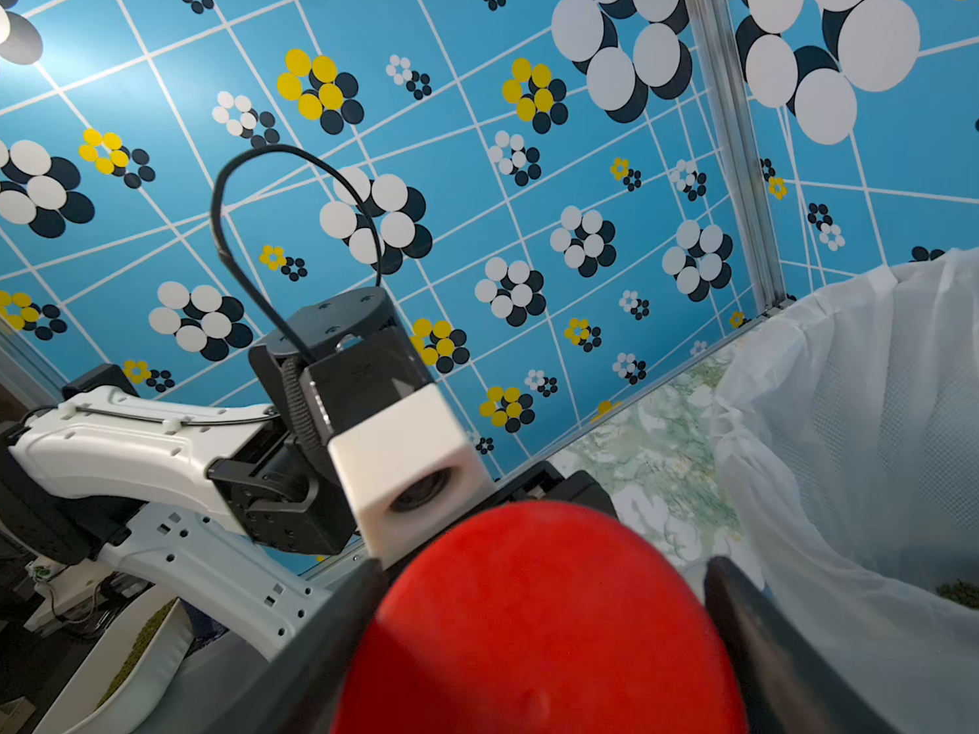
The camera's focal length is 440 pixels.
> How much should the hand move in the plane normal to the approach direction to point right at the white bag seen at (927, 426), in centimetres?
You'd move 29.0 centimetres right and 11.7 centimetres down.
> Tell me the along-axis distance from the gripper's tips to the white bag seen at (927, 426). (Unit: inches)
Around 8.0 inches to go.
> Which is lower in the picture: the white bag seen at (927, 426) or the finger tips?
In the picture, the finger tips appear lower than the white bag seen at (927, 426).
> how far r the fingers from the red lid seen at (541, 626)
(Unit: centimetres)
Distance is 2.5 centimetres.
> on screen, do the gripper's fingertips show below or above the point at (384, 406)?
The gripper's fingertips appear below the point at (384, 406) in the photo.
